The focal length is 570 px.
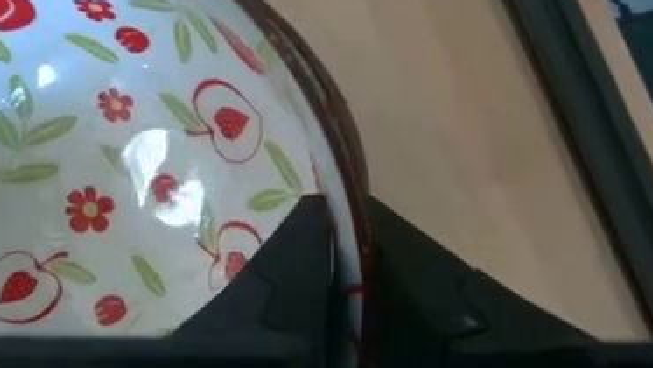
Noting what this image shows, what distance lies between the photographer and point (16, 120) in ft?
0.459

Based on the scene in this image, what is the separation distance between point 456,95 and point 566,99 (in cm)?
4.6

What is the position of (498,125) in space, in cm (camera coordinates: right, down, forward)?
(7.2, -2.5, 24.6)

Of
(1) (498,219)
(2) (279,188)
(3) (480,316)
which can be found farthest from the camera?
(1) (498,219)

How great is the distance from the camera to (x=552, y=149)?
9.72 inches

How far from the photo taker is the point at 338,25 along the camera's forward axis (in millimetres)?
238

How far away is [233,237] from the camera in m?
0.140

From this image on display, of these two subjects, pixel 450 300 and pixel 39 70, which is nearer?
pixel 450 300

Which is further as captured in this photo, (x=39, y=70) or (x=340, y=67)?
(x=340, y=67)

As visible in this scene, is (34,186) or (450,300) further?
(34,186)

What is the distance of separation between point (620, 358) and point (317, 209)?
64 millimetres

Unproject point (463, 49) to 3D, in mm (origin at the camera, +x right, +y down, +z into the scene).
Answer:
(59, -58, 248)

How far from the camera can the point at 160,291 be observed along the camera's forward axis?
0.144 metres

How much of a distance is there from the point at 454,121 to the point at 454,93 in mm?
12

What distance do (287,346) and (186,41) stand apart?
108 mm

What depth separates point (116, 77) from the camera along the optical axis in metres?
0.138

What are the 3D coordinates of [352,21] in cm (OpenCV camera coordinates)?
(1.1, -6.9, 23.9)

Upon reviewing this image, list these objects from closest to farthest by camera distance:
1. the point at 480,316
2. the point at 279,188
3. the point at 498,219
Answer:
the point at 480,316 → the point at 279,188 → the point at 498,219

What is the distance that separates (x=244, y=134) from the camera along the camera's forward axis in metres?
0.135

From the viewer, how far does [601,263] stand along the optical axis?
9.50 inches

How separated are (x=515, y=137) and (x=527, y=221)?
1.39 inches

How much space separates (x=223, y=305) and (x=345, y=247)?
0.036 metres

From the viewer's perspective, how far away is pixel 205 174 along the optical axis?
0.141 m
